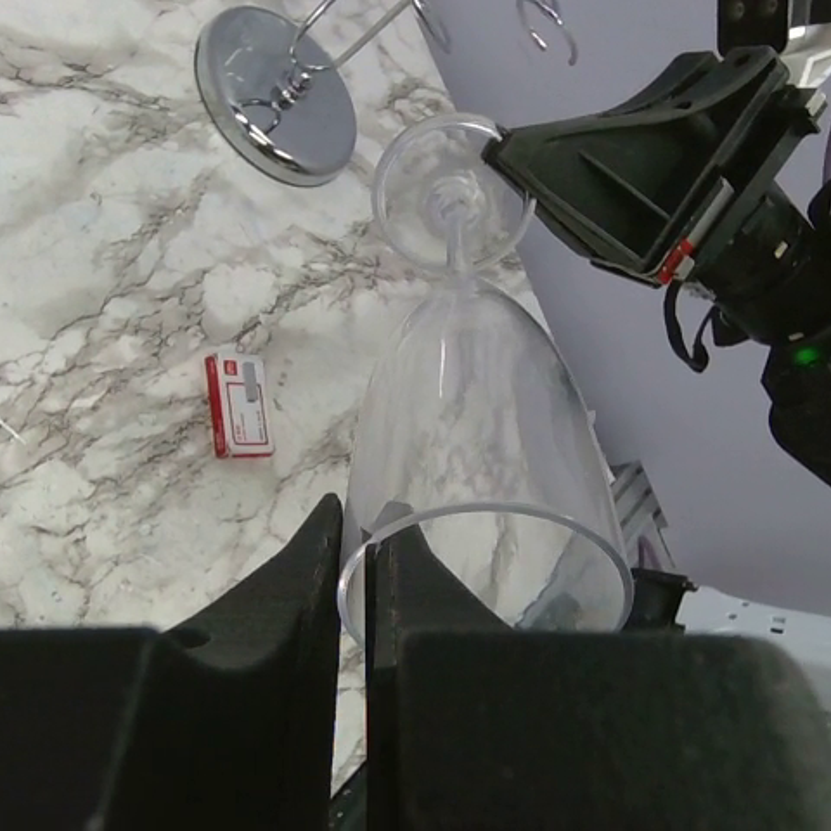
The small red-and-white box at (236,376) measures 4 cm across.
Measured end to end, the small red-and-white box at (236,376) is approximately 7 cm.
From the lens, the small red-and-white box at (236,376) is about 45 cm away.
